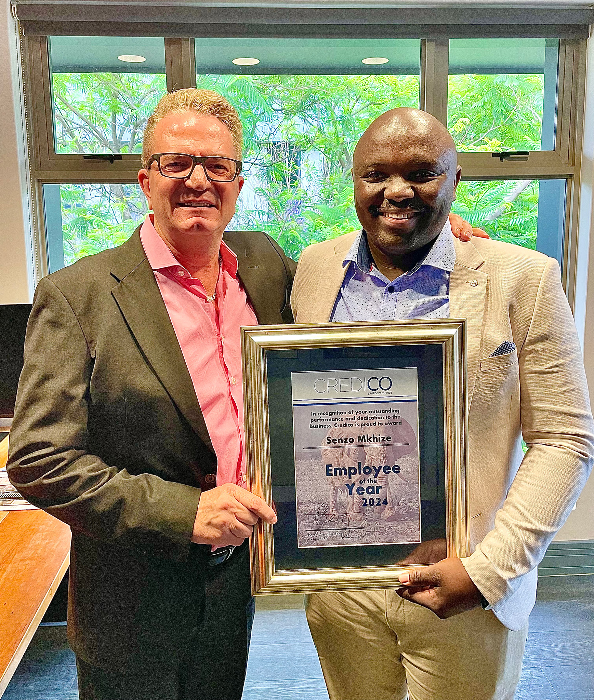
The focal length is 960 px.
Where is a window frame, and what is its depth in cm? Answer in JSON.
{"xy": [428, 101], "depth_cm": 267.9}
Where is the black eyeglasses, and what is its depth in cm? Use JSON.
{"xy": [191, 162], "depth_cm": 147.9}
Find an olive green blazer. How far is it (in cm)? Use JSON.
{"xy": [123, 445], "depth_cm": 146.0}
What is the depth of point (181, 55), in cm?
259.1
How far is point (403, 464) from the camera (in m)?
1.346
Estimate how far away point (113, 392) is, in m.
1.437
